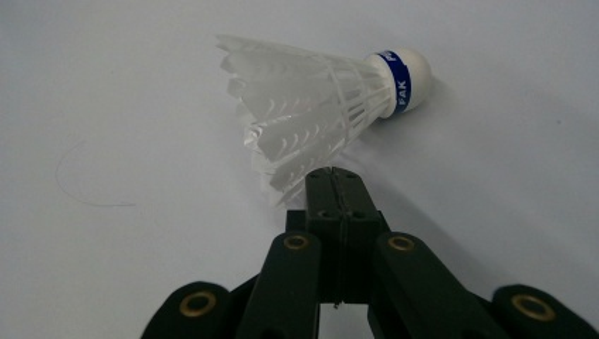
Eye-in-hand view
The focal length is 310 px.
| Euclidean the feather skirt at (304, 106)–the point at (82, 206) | 129 millimetres |
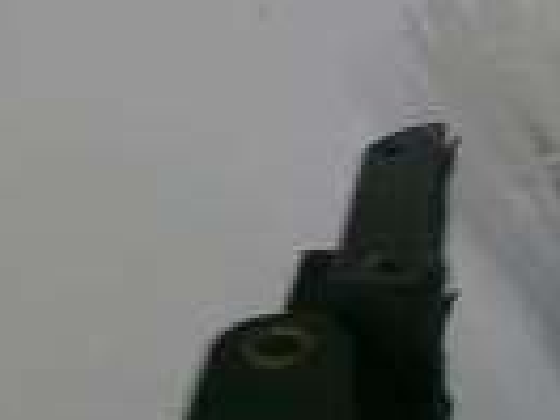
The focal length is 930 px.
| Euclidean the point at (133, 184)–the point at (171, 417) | 50 millimetres |
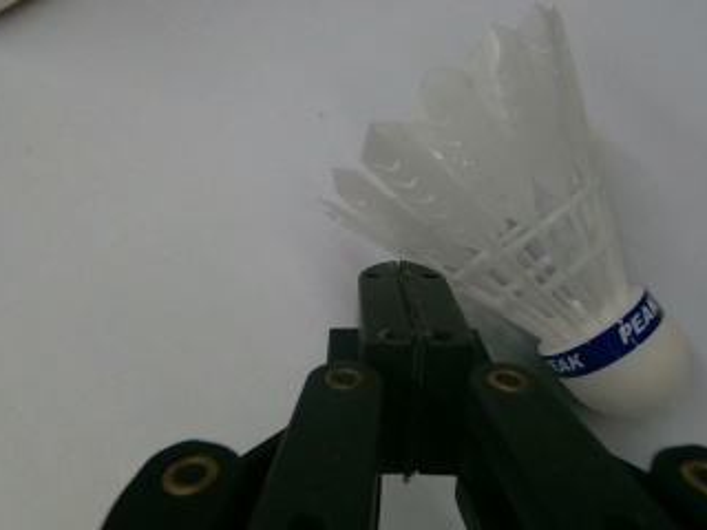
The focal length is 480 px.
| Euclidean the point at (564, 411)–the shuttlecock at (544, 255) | 34 millimetres |
